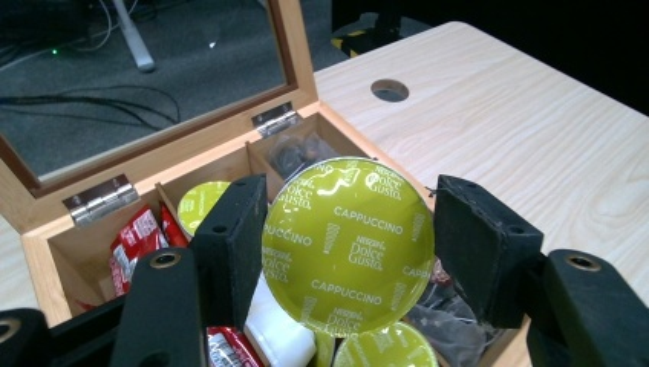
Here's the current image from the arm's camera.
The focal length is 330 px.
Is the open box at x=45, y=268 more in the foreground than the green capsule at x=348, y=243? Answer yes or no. No.
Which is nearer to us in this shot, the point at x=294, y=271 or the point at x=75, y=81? point at x=294, y=271
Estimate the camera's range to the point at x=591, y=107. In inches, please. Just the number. 17.1
